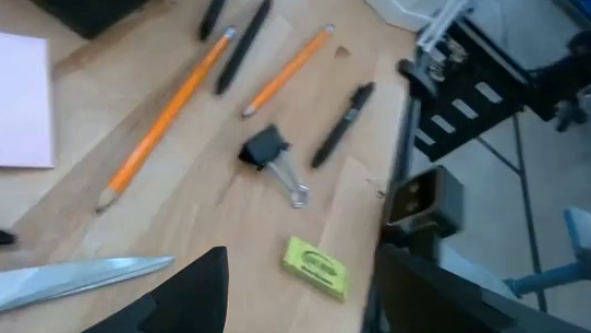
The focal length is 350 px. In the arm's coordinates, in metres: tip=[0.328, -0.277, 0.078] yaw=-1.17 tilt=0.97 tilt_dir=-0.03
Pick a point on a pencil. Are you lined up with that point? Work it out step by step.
Pencil: at (122, 179)
Spot straight below the gripper: (197, 304)
Gap right in the picture: about -0.047 m
Gap up in the picture: about 0.057 m
Picture right, in the arm's axes = (cos(yaw), sin(yaw)) = (cos(-1.17), sin(-1.17)) = (0.390, -0.921)
Picture up, in the arm's axes = (-sin(yaw), cos(yaw)) = (0.921, 0.390)
Move = gap right * picture right + gap up * picture up = -0.047 * (0.390, -0.921) + 0.057 * (0.921, 0.390) = (0.034, 0.066) m
New position = tip + move = (0.328, -0.277) + (0.034, 0.066) = (0.362, -0.211) m
Length of the move = sqrt(0.034^2 + 0.066^2) = 0.074 m
Lined up (within 0.02 m)? 0.074 >= 0.02, so no
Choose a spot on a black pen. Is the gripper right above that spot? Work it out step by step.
Black pen: at (362, 94)
Spot straight below the gripper: (197, 304)
Gap right in the picture: about 0.134 m
Gap up in the picture: about 0.199 m
Picture right, in the arm's axes = (cos(yaw), sin(yaw)) = (cos(-1.17), sin(-1.17)) = (0.390, -0.921)
Picture up, in the arm's axes = (-sin(yaw), cos(yaw)) = (0.921, 0.390)
Move = gap right * picture right + gap up * picture up = 0.134 * (0.390, -0.921) + 0.199 * (0.921, 0.390) = (0.236, -0.046) m
New position = tip + move = (0.328, -0.277) + (0.236, -0.046) = (0.564, -0.323) m
Length of the move = sqrt(0.236^2 + (-0.046)^2) = 0.240 m
Lined up (within 0.02 m)? 0.240 >= 0.02, so no
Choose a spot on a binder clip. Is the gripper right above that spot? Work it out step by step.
Binder clip: at (265, 147)
Spot straight below the gripper: (197, 304)
Gap right in the picture: about 0.031 m
Gap up in the picture: about 0.099 m
Picture right, in the arm's axes = (cos(yaw), sin(yaw)) = (cos(-1.17), sin(-1.17)) = (0.390, -0.921)
Picture up, in the arm's axes = (-sin(yaw), cos(yaw)) = (0.921, 0.390)
Move = gap right * picture right + gap up * picture up = 0.031 * (0.390, -0.921) + 0.099 * (0.921, 0.390) = (0.103, 0.010) m
New position = tip + move = (0.328, -0.277) + (0.103, 0.010) = (0.431, -0.267) m
Length of the move = sqrt(0.103^2 + 0.010^2) = 0.103 m
Lined up (within 0.02 m)? 0.103 >= 0.02, so no
